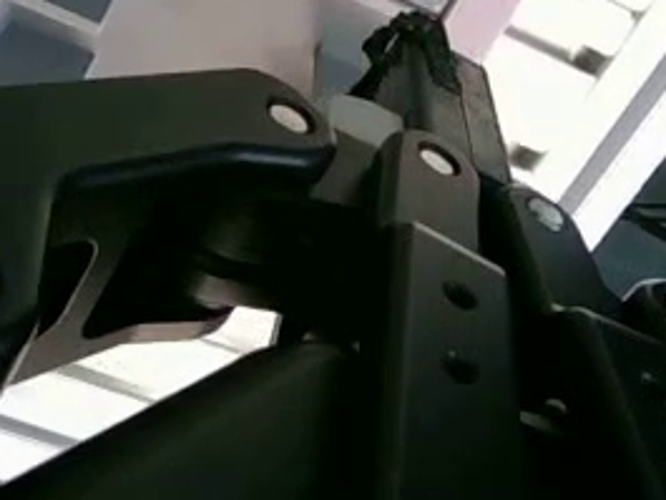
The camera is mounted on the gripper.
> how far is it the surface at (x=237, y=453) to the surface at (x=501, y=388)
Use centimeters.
approximately 2.4 cm
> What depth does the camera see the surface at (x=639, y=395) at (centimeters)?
approximately 9.4 cm
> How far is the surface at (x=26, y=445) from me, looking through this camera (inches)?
approximately 16.4 in
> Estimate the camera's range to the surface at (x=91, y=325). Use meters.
approximately 0.109 m
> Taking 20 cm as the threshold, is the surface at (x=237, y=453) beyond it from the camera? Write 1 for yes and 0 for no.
0
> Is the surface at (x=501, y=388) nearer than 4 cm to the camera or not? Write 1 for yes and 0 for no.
0
